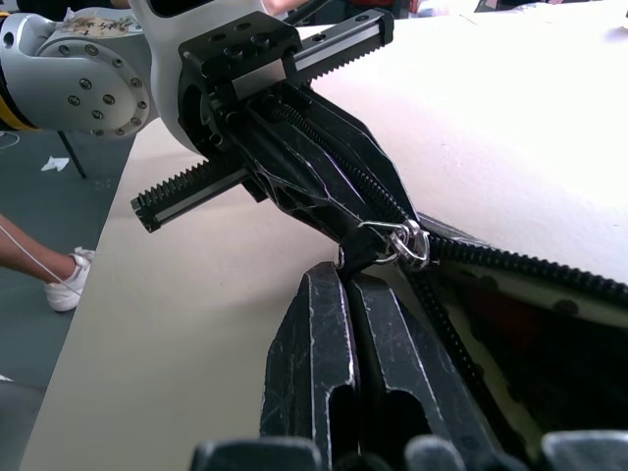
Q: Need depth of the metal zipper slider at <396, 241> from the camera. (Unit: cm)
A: Estimated at 8.7 cm.
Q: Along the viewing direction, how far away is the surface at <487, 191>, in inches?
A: Approximately 8.8 in.
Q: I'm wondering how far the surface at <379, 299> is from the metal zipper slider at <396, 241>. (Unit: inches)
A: About 0.7 in.
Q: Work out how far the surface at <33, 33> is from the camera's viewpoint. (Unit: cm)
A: Close to 17.8 cm.
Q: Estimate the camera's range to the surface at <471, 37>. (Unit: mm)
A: Roughly 437 mm from the viewpoint.
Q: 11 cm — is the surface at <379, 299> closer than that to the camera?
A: yep
